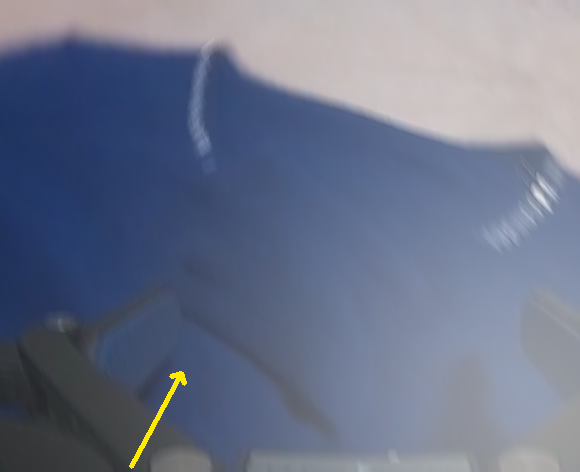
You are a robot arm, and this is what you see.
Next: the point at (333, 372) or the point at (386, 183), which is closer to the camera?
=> The point at (333, 372)
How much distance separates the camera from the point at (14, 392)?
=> 9.1 centimetres
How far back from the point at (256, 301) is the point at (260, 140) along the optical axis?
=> 5.7 centimetres
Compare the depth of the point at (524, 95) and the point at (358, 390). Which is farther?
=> The point at (524, 95)
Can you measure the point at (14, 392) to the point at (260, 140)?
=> 16.7 centimetres
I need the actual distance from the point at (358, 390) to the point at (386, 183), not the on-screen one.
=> 8.8 centimetres
